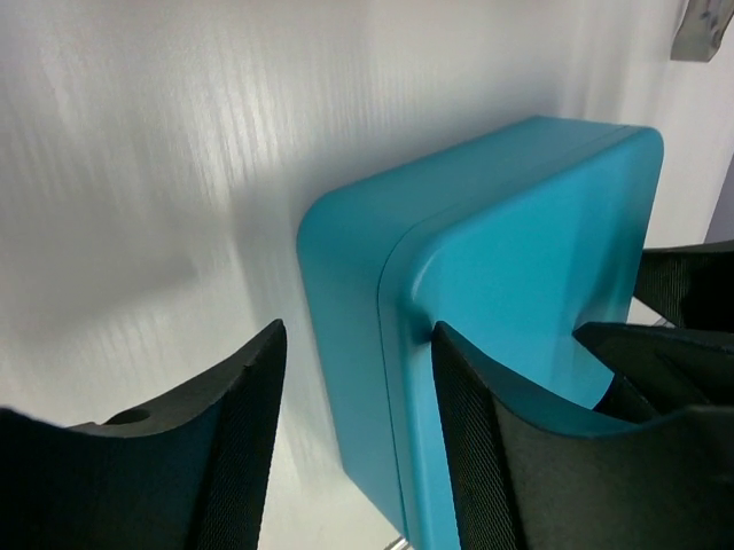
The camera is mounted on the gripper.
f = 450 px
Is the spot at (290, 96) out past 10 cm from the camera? Yes
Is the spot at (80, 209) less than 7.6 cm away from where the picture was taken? No
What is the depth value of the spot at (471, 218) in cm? Approx. 14.7 cm
